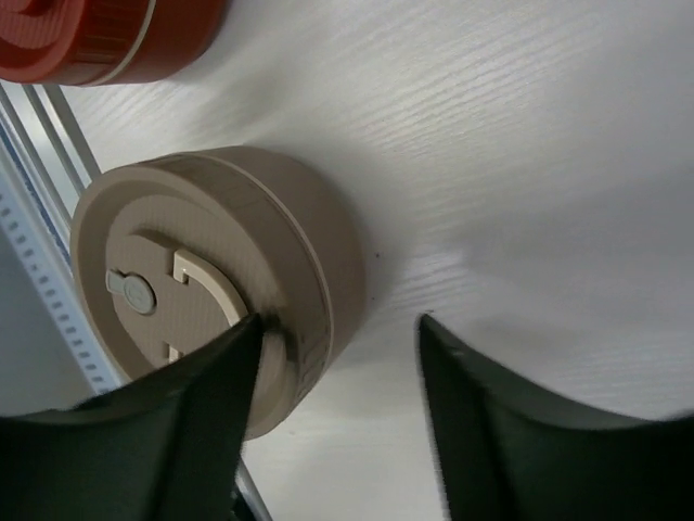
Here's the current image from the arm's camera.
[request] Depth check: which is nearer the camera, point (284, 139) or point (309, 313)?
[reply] point (309, 313)
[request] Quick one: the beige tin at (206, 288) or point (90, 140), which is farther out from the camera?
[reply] point (90, 140)
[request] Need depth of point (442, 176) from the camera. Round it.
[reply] 16 cm
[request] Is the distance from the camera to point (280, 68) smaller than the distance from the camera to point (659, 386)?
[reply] no
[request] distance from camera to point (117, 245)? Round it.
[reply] 17 cm
